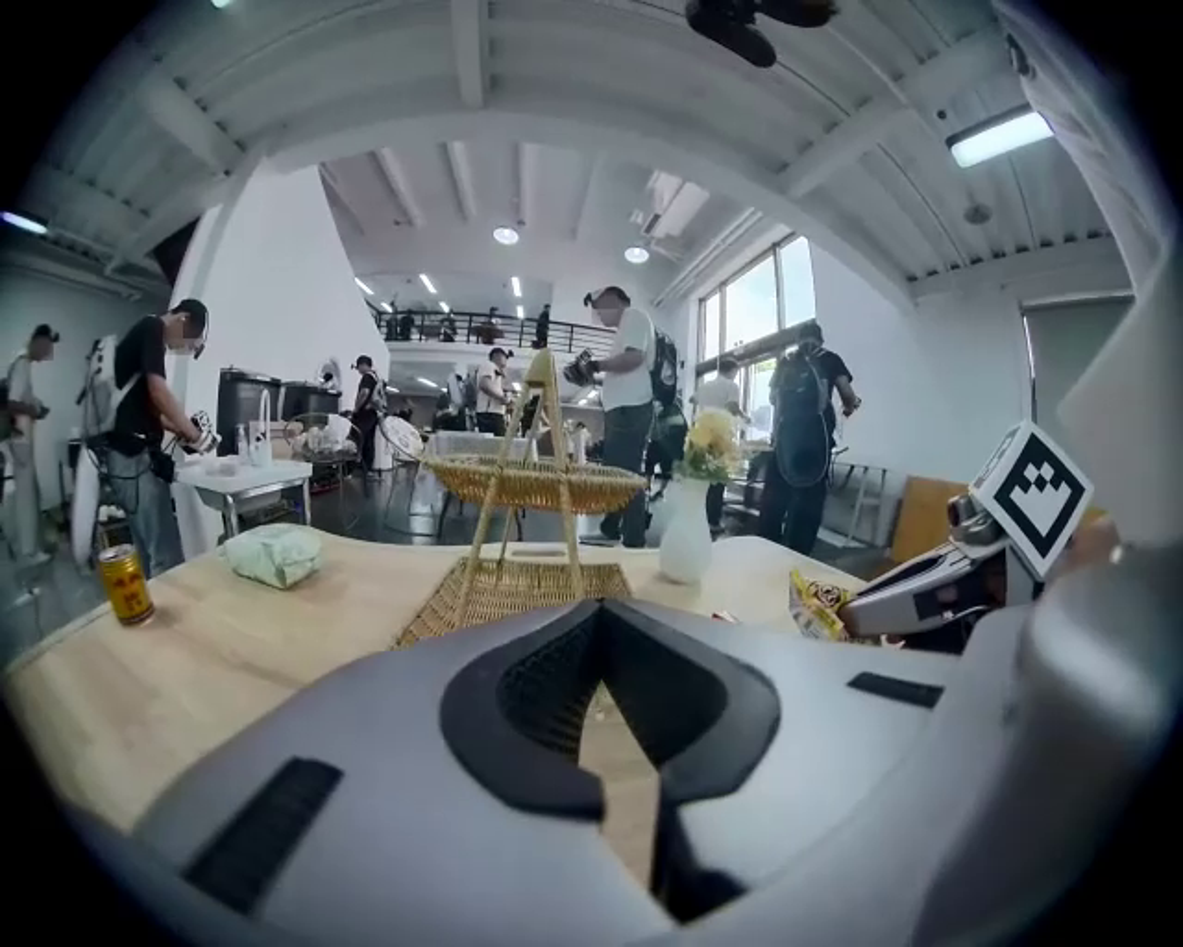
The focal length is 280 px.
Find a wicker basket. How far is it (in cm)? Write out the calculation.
Position in the image: (527, 485)
Edge pixels: (436, 473), (632, 493)
Span in pixels = sqrt((632 - 436)**2 + (493 - 473)**2) = 197 px
Real span ~ 17.2 cm
Depth = focal length * real span / span in pixels = 280 * 17.2 / 197 = 24.4 cm
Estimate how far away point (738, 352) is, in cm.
459.5
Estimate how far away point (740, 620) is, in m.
0.370
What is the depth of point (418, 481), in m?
1.522
